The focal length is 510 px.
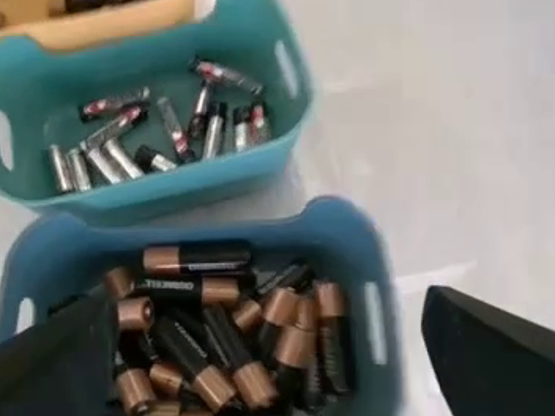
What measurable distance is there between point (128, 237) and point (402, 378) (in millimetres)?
133

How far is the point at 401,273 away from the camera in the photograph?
27.0cm

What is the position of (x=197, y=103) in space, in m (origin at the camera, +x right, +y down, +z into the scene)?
(-0.046, -0.060, 0.291)

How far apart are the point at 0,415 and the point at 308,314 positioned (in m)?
0.19

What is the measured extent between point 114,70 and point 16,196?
0.10 m

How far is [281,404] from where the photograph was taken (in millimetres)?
216

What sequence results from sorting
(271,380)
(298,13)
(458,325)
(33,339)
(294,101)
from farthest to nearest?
1. (298,13)
2. (294,101)
3. (271,380)
4. (458,325)
5. (33,339)

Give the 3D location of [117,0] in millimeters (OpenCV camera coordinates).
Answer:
(-103, -133, 323)

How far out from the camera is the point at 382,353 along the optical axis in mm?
205

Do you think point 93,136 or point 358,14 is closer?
point 93,136

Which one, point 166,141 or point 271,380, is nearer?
point 271,380

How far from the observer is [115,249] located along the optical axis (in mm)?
237

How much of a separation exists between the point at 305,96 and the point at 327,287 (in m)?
0.09

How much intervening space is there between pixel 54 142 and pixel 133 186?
0.324 ft

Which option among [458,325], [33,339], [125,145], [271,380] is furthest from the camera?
[125,145]

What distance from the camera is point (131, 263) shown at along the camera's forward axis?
9.60 inches

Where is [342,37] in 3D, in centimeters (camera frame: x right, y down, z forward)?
(4.0, -10.9, 33.7)

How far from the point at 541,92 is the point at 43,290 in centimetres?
29.8

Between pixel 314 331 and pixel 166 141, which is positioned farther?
pixel 166 141

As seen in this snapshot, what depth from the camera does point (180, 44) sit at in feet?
0.94

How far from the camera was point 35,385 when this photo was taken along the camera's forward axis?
0.06m

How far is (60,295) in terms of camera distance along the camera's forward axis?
0.757 ft

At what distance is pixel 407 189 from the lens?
0.29 m
